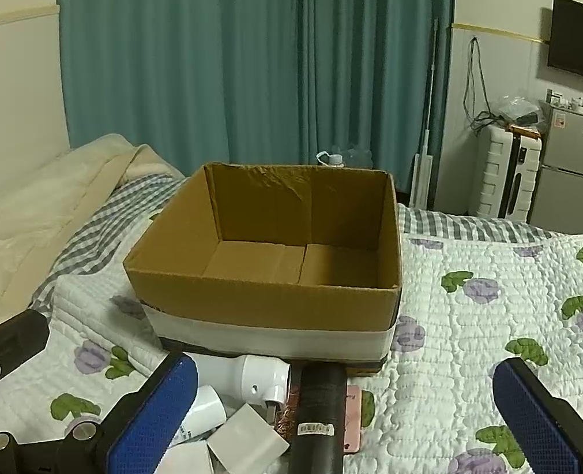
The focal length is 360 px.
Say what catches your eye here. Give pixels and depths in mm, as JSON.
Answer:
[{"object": "empty open cardboard box", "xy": [273, 264], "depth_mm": 422}, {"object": "black cylinder", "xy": [316, 449], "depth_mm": 224}]

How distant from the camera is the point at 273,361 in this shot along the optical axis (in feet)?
0.918

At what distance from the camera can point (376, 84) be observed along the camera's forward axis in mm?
1971

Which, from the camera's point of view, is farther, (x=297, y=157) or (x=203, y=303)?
(x=297, y=157)

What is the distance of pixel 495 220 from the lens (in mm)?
483

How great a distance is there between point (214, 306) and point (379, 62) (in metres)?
2.037

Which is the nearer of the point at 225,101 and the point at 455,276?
the point at 455,276

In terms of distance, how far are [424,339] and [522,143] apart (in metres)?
1.459

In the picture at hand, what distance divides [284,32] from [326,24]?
0.951ft

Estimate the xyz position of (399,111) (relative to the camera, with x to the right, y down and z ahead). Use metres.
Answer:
(0.632, -0.772, 1.997)

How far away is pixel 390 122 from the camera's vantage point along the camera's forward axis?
2.020m

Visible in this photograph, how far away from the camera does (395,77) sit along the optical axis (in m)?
1.899

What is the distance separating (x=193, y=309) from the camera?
27.0cm

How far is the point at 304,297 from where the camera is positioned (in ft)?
0.798

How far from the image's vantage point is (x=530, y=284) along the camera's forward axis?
343 mm

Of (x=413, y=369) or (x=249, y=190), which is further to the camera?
(x=249, y=190)

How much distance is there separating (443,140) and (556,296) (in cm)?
181.1

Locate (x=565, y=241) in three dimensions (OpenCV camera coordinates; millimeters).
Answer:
(362, 1, 371)
